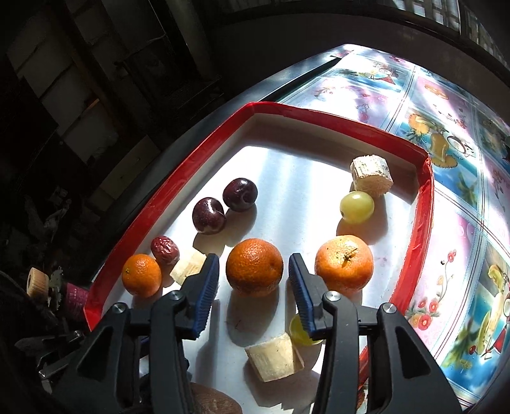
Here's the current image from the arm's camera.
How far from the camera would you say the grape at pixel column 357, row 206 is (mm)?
117 millimeters.
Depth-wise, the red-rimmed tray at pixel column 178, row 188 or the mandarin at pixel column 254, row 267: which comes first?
The mandarin.
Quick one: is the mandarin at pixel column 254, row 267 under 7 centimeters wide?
Yes.
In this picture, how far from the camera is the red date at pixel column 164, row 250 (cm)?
14.2 centimeters.
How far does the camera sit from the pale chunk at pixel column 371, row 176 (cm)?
11.7 centimeters.
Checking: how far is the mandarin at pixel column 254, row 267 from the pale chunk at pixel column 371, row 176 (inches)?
3.9 inches.
